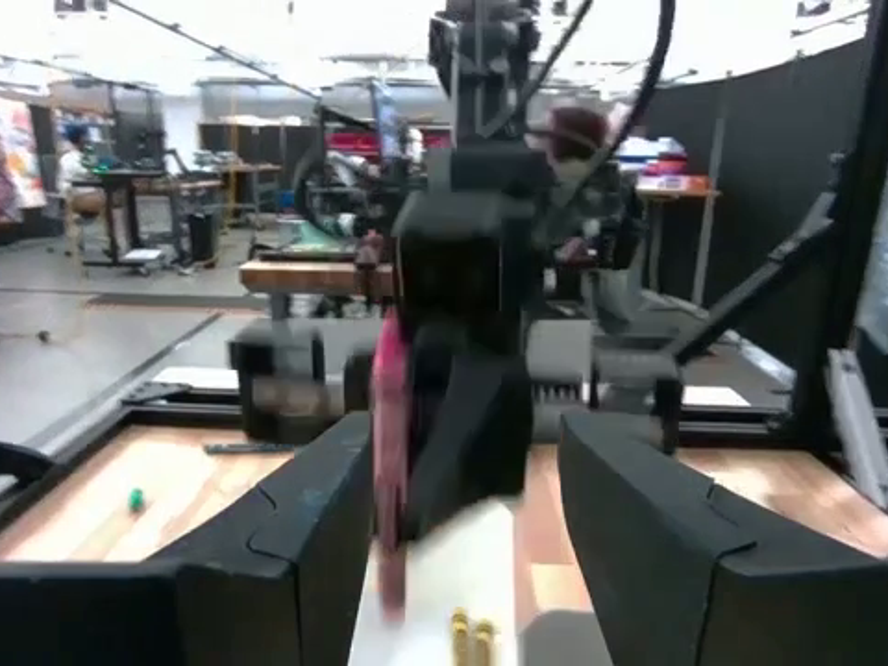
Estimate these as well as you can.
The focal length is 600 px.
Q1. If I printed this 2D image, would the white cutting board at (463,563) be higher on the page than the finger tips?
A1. No.

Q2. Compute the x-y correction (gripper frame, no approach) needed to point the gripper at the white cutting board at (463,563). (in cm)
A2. 1.9cm right, 21.1cm down.

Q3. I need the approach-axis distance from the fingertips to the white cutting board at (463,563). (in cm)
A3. 21.5cm forward.

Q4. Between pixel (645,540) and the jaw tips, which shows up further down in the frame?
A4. Pixel (645,540).

